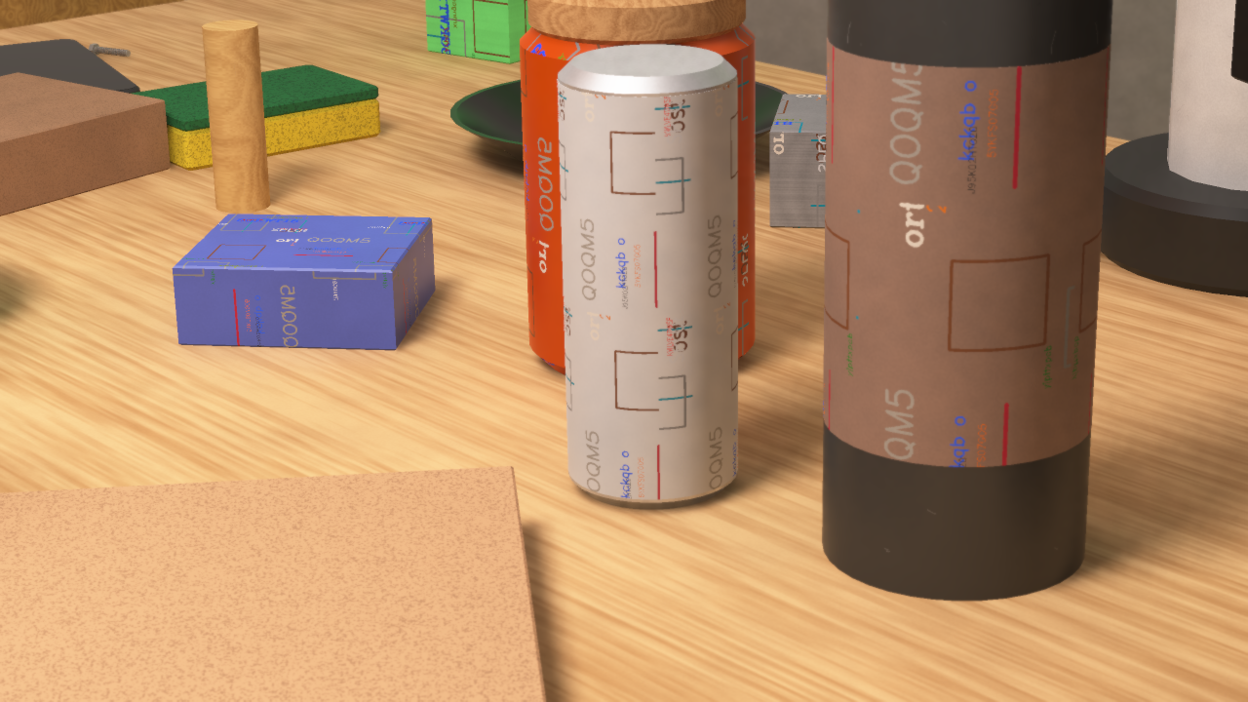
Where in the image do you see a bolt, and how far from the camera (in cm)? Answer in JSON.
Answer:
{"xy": [108, 51], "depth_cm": 135.5}

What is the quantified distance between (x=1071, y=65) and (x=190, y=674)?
0.27 metres

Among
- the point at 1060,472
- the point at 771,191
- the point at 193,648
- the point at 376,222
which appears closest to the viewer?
the point at 193,648

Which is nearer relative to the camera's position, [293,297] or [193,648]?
[193,648]

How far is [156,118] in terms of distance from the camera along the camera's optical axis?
3.607 feet

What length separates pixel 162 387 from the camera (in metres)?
0.83

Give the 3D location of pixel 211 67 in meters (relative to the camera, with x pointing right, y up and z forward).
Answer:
(-0.179, 0.123, 1.019)

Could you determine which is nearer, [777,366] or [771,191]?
[777,366]

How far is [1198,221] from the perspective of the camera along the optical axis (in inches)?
35.27

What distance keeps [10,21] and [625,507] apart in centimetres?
218.7

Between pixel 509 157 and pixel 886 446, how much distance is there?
1.669ft

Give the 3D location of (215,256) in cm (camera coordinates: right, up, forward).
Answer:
(-15.1, 3.5, 86.8)

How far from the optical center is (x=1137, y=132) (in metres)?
3.46

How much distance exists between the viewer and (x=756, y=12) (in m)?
3.47

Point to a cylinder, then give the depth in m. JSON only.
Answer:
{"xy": [236, 116], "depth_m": 1.023}

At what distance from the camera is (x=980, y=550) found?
25.40 inches

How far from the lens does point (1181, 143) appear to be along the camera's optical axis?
933mm

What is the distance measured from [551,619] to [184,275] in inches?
10.86

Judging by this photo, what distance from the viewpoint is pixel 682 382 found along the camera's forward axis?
69.9 cm
